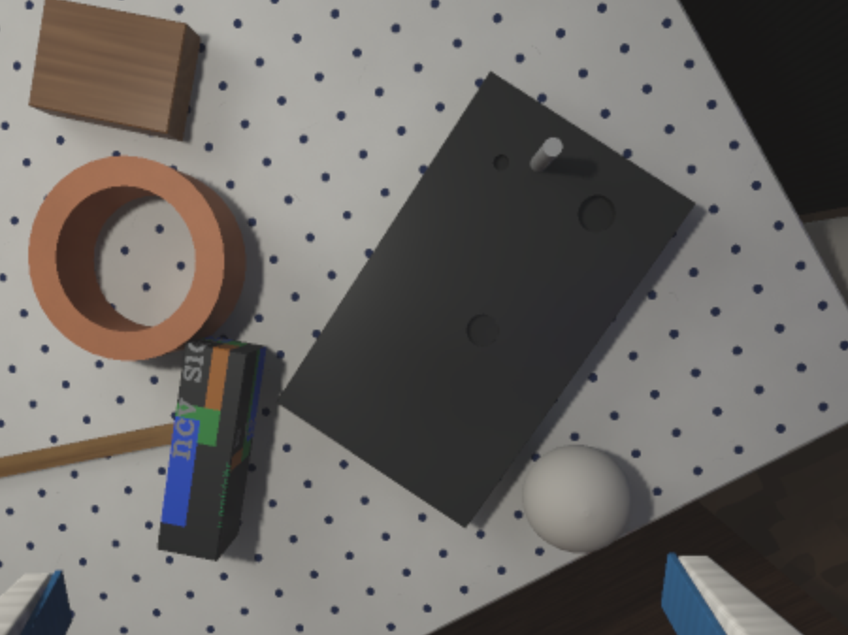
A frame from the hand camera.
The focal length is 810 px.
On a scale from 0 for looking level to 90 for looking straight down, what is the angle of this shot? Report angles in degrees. 87
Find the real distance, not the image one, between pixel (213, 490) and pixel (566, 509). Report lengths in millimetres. 182
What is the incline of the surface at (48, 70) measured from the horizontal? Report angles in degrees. 0
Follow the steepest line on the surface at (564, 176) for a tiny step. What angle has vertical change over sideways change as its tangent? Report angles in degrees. 0
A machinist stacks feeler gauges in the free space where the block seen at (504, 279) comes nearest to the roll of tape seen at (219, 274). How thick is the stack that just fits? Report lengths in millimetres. 52
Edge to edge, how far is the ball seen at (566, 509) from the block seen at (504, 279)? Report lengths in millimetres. 9
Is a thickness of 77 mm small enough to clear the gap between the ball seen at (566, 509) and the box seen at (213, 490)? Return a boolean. true
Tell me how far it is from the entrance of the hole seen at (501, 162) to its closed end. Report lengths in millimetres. 6
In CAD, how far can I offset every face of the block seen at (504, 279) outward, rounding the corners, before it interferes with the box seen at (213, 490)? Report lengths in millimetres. 15
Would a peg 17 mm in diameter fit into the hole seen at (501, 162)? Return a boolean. false
